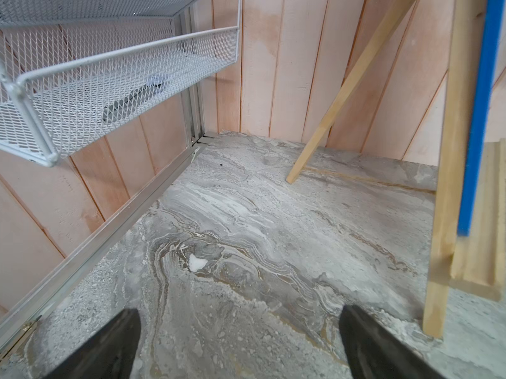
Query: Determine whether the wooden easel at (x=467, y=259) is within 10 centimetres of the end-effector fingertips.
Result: no
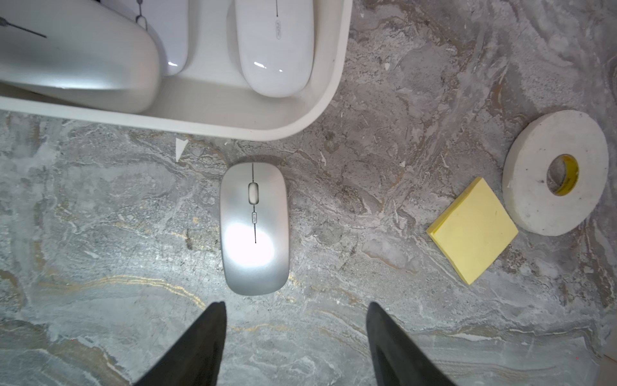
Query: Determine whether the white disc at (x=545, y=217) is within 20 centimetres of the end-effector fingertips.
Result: no
